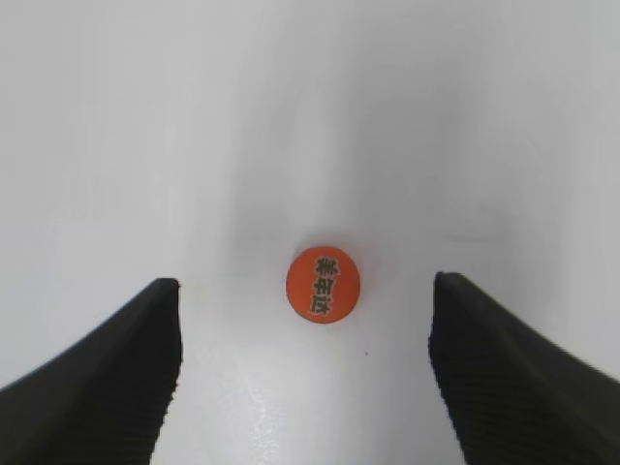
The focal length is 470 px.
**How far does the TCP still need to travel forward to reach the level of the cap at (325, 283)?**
Looks like 45 millimeters.

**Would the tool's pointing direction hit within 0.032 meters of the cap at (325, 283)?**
yes

